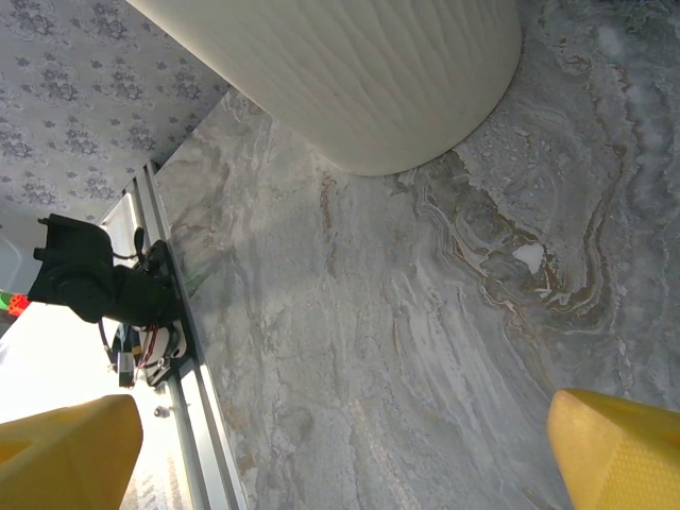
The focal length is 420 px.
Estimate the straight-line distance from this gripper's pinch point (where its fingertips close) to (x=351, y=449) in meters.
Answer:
0.23

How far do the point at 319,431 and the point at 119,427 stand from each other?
0.26 metres

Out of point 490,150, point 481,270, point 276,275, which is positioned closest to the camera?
point 481,270

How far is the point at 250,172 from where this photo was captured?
0.52 m

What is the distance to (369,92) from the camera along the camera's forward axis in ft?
0.93

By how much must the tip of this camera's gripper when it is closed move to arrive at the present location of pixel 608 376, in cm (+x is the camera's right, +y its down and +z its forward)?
(14.9, 3.3, 13.8)

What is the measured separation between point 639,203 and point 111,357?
571 millimetres

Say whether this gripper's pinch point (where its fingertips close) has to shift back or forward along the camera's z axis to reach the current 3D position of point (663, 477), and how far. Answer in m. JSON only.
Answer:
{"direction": "back", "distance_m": 0.031}

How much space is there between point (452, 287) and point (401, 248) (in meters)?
0.06

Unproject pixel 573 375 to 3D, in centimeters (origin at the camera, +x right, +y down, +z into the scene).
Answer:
(13.5, 7.0, 24.1)

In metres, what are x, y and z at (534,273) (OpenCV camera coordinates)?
(0.129, 0.012, 0.276)

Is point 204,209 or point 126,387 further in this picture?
point 204,209

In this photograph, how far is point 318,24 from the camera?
0.23 m

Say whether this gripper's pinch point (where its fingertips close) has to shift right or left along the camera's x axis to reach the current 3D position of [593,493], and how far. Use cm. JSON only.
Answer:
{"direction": "right", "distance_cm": 4.8}

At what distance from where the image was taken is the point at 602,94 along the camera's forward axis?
11.65 inches

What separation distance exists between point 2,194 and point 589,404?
2.669ft

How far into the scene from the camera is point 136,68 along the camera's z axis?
612 millimetres

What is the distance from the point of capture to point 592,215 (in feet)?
0.88

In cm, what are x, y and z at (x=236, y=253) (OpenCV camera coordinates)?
(-11.9, -0.2, 46.8)

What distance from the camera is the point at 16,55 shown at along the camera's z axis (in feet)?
1.78

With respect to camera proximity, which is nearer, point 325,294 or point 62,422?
point 62,422

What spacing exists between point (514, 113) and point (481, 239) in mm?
112

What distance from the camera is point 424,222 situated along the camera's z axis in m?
0.34

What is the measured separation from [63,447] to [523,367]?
0.25 metres

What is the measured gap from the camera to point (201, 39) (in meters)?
0.24

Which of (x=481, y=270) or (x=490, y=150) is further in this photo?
(x=490, y=150)

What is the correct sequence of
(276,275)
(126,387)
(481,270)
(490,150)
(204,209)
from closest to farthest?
1. (481,270)
2. (490,150)
3. (276,275)
4. (126,387)
5. (204,209)
